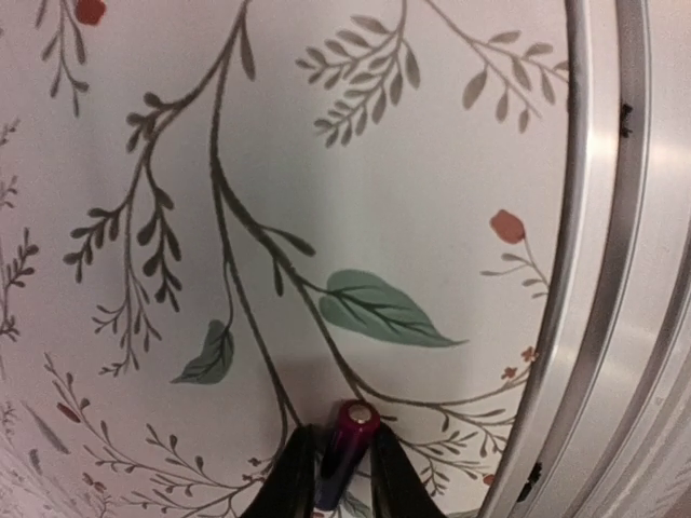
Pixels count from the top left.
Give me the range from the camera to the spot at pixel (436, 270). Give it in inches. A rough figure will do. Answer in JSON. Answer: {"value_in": 3}
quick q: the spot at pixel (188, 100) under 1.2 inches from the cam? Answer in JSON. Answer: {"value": false}
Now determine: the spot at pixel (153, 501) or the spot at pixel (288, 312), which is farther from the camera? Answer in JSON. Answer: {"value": "spot at pixel (153, 501)"}
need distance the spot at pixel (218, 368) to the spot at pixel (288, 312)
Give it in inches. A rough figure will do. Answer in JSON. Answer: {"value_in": 1}
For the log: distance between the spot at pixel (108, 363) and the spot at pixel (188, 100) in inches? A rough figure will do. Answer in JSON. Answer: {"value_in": 3}
